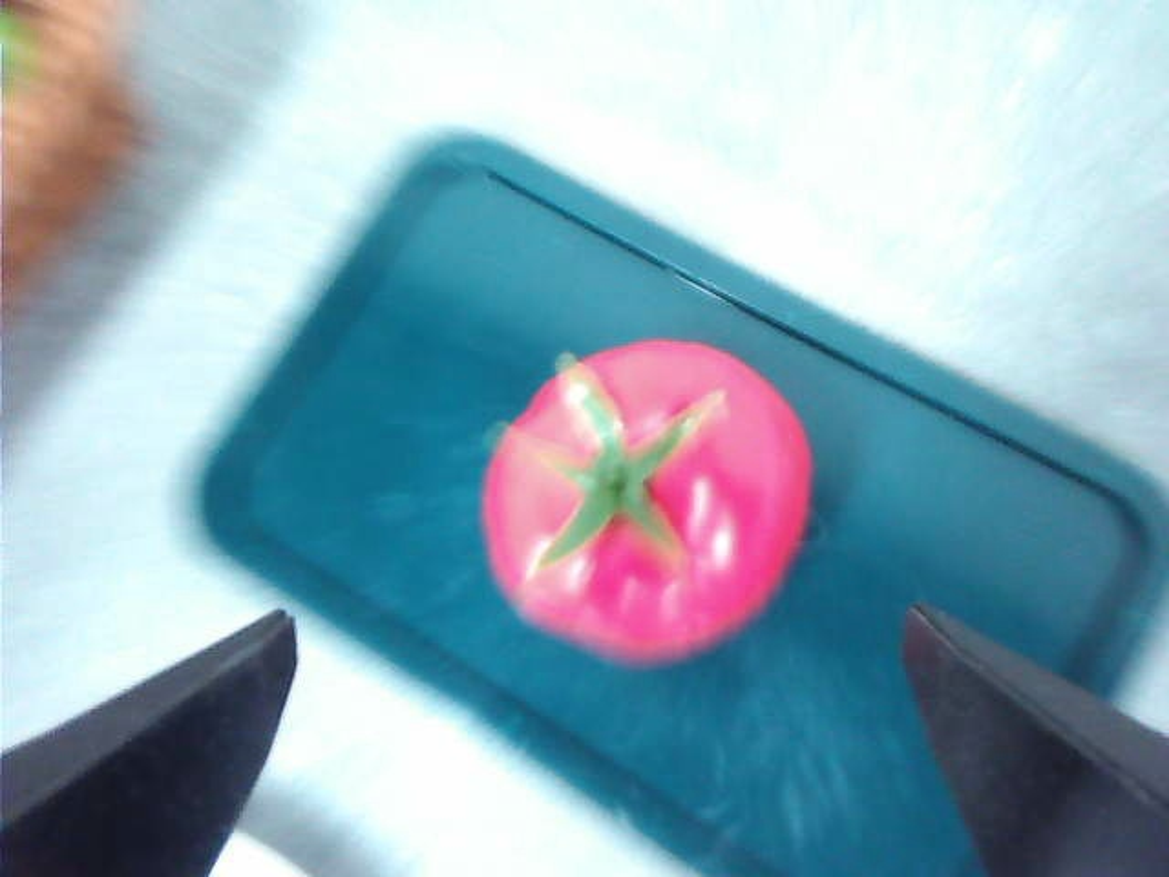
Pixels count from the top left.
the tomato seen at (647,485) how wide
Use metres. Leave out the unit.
0.074
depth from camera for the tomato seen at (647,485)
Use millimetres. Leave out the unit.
183
